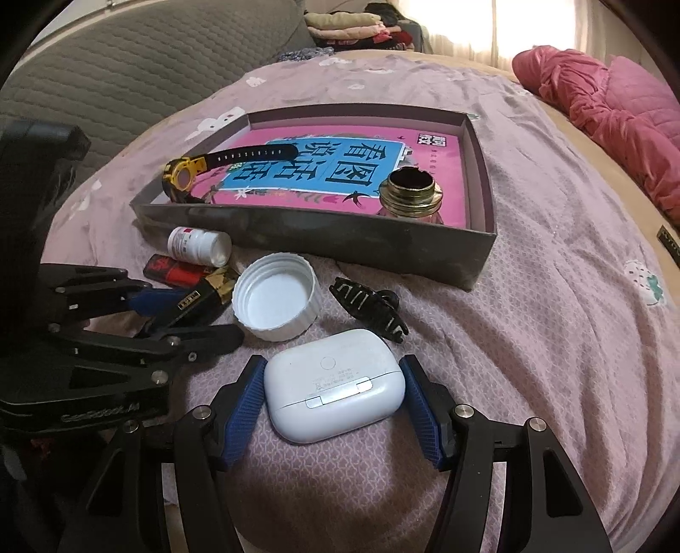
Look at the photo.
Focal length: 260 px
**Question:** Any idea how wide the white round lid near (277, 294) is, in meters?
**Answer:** 0.048 meters

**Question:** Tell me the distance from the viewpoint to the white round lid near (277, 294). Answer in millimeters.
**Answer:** 147 millimeters

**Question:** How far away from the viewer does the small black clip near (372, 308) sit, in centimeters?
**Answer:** 12.4 centimeters

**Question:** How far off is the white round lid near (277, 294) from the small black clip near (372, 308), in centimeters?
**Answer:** 5.6 centimeters

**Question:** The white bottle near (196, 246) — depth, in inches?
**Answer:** 6.3 inches

